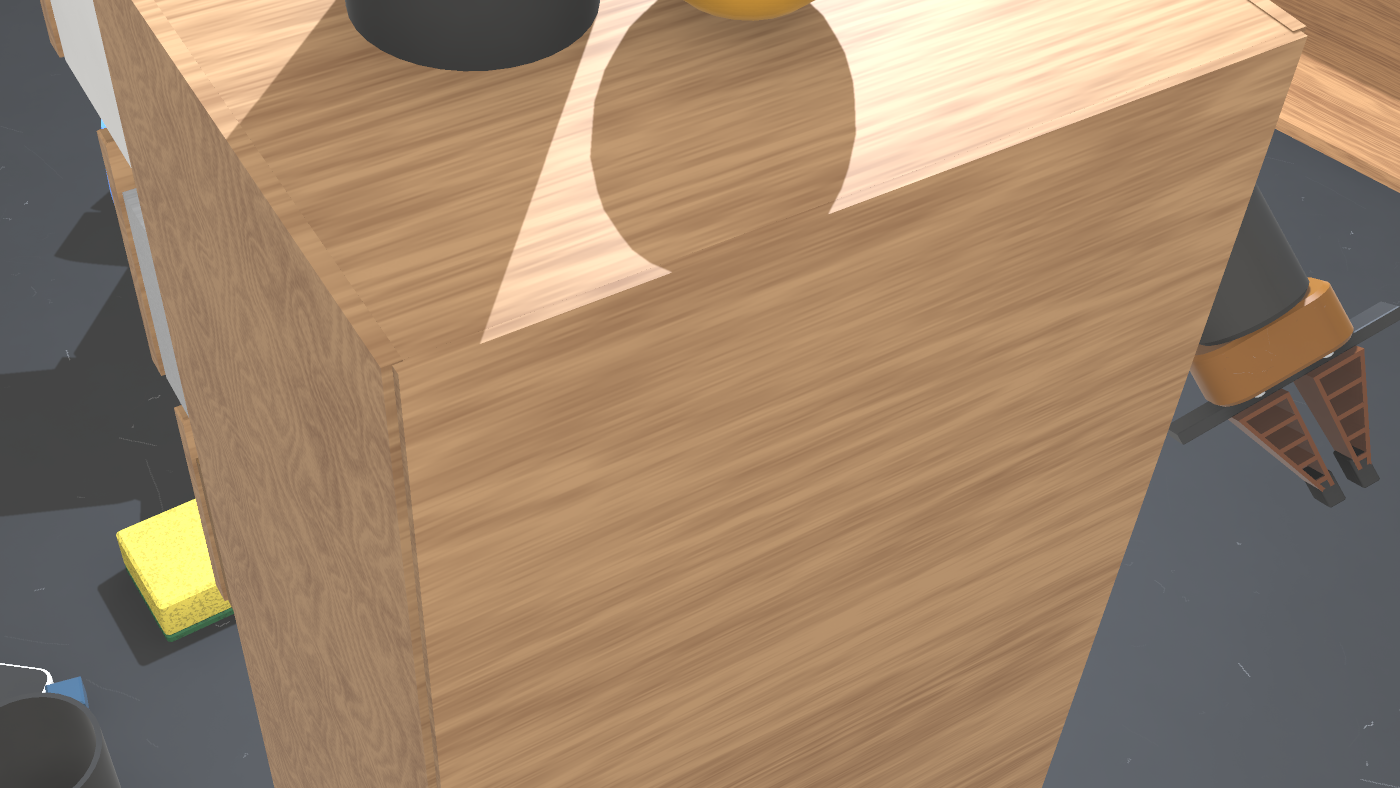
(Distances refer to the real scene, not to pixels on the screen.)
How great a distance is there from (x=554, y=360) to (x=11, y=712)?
59.9cm

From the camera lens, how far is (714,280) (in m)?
0.457

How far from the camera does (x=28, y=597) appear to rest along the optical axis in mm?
1067

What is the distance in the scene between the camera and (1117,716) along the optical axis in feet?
3.433

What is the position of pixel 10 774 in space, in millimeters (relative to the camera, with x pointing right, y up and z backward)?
(-371, -205, -944)

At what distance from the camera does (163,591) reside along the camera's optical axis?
3.384ft

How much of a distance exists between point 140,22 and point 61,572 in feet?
2.126

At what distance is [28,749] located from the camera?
3.089ft

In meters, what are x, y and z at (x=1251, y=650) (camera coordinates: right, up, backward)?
(0.342, -0.159, -1.086)

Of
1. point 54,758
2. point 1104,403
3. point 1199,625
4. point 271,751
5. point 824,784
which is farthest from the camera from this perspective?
point 1199,625

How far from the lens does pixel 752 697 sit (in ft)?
2.033

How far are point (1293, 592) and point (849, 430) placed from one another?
0.678 m

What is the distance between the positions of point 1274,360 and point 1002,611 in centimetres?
18.1

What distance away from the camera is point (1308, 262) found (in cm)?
134.8

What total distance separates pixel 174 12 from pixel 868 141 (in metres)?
0.207

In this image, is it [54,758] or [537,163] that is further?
[54,758]

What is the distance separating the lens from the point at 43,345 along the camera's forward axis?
1217mm

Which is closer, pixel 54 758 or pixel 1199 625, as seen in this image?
pixel 54 758

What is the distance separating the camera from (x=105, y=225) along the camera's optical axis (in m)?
1.308

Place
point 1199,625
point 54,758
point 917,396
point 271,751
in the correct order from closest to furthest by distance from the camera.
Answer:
point 917,396, point 271,751, point 54,758, point 1199,625

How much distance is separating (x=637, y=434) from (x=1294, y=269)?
39.6 centimetres

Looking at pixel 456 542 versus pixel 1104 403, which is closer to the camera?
pixel 456 542

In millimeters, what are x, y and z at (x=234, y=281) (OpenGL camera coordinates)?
(-141, 34, -532)
